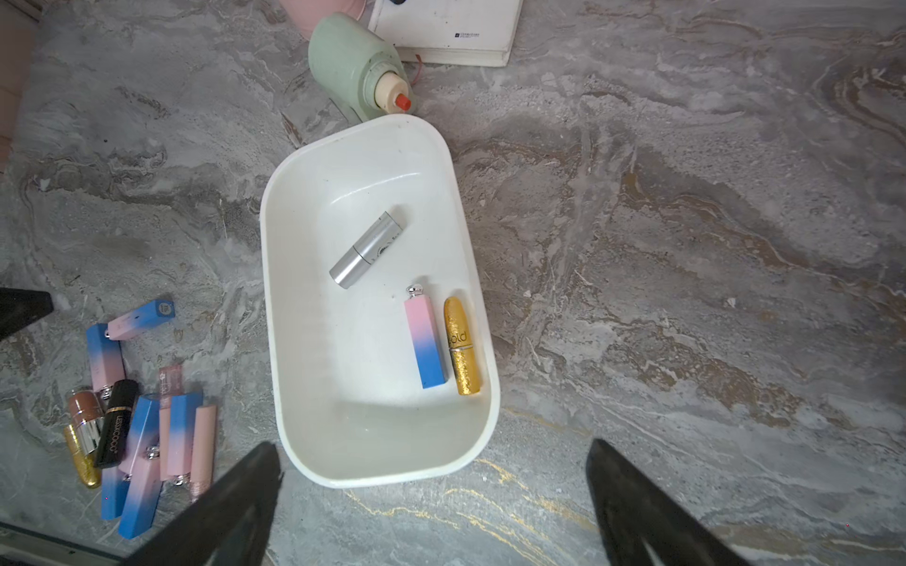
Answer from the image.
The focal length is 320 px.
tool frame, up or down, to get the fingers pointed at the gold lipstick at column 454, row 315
Down
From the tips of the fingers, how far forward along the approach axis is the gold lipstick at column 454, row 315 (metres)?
0.158 metres
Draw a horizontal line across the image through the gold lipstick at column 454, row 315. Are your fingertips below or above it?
Below
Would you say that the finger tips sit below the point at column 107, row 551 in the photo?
No
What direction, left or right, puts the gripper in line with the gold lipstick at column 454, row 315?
Right
